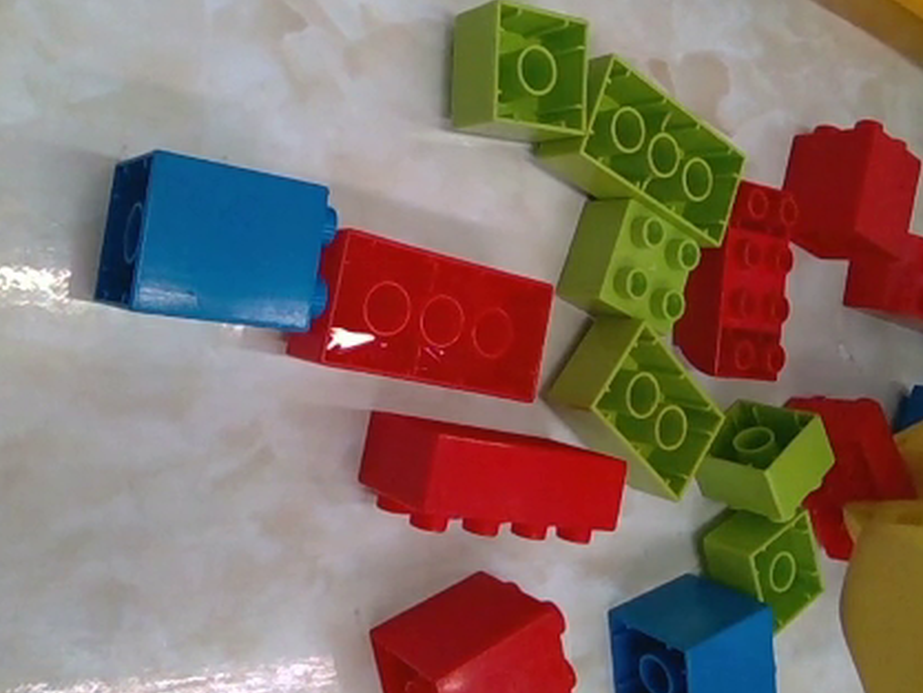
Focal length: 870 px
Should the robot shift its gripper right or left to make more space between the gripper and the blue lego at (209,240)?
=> right
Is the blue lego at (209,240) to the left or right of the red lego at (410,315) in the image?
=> left
